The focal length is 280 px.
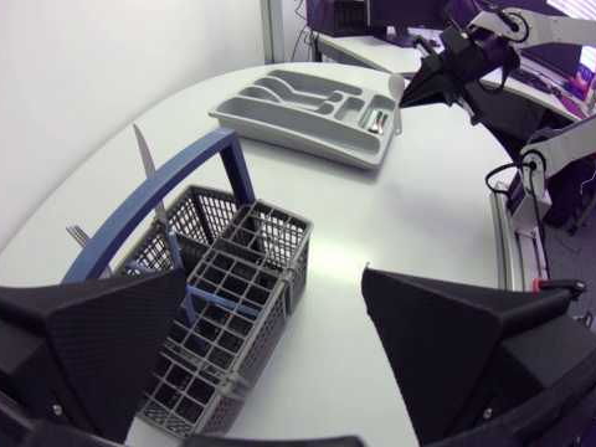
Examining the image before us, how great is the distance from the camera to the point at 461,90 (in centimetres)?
30.3

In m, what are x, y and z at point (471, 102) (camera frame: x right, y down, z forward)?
(0.238, -0.156, 0.302)

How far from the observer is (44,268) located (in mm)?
341

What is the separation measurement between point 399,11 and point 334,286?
1.257 m

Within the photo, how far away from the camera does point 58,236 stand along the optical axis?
1.273 ft

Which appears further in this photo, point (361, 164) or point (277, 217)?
point (361, 164)

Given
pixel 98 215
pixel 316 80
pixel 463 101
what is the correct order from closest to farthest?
pixel 463 101, pixel 98 215, pixel 316 80

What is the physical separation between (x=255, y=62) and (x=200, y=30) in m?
0.433

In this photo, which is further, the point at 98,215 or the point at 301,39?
the point at 301,39

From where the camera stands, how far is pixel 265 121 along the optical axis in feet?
1.912

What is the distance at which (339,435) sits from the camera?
23.2cm

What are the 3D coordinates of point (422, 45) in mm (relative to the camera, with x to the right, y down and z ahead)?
(196, -262, 333)

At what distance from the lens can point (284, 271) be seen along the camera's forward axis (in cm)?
22.6

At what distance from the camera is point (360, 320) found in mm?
318

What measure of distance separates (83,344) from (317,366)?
28.3 centimetres

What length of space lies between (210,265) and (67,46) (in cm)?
63.9

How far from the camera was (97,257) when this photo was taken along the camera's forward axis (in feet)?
0.388

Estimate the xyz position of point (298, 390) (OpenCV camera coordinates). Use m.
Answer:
(0.004, 0.181, 0.266)

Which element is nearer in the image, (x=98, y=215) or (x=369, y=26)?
(x=98, y=215)

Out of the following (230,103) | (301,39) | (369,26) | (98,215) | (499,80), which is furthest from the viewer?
(301,39)

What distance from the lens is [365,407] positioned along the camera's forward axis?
251 mm

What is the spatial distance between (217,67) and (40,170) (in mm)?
759
